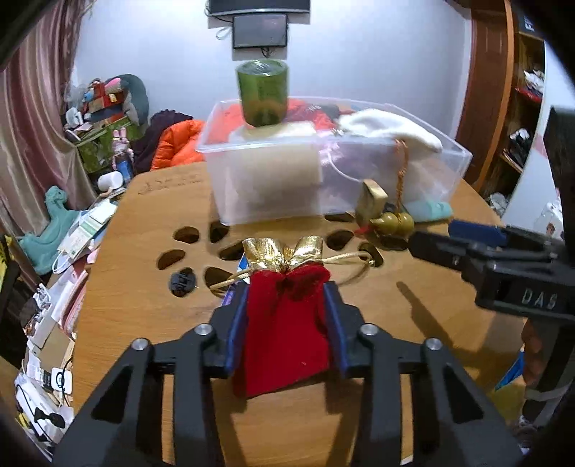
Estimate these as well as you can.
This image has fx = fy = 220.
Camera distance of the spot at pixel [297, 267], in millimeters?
About 129 mm from the camera.
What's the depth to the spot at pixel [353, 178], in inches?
I'd estimate 6.6 in.
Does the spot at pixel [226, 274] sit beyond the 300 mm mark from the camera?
No.
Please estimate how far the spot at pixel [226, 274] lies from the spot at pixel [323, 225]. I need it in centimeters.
Best guess: 9.0 cm.
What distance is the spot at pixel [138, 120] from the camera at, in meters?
The camera is 1.246 m from the spot at pixel [138, 120].
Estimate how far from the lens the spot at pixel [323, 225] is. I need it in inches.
7.4 in from the camera.
